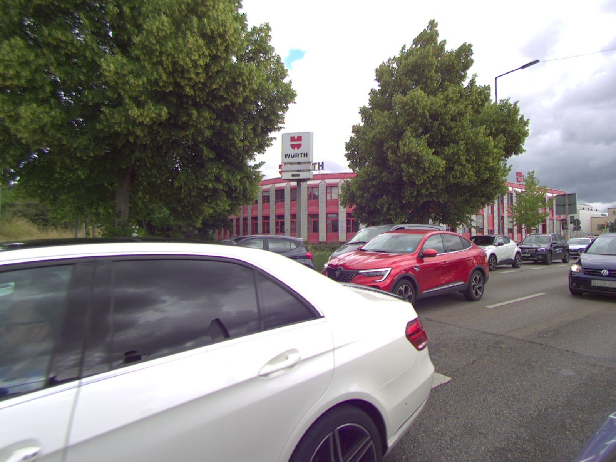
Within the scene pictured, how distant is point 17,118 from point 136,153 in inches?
104

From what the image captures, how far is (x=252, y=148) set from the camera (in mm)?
12030

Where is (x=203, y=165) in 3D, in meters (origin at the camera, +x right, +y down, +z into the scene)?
(-3.17, -1.92, 11.71)

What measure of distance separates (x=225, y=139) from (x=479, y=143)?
38.1ft

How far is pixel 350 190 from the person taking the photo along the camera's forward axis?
20411mm

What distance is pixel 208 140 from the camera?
1187 cm

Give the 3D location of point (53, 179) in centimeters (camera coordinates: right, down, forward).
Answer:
(-770, -150, 1171)

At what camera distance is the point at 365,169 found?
62.7 feet

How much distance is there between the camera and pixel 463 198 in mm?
20800

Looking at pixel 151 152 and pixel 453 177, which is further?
pixel 453 177

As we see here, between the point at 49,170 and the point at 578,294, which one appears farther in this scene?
the point at 49,170

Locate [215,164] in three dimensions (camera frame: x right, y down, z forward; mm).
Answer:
(-2733, -1875, 11291)

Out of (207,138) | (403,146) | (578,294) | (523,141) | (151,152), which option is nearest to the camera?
(578,294)

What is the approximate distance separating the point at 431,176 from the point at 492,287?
7.90 m

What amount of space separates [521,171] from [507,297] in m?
46.7

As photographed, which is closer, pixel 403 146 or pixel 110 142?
pixel 110 142

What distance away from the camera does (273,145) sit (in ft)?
40.3

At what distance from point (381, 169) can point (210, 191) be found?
10.1 meters

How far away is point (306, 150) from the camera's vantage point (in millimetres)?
26819

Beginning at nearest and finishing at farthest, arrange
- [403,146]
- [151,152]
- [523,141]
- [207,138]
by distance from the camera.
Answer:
[151,152], [207,138], [403,146], [523,141]

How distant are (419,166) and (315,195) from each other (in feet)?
90.7

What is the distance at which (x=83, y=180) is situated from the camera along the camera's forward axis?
1215 centimetres

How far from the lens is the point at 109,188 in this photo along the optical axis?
11.9 meters
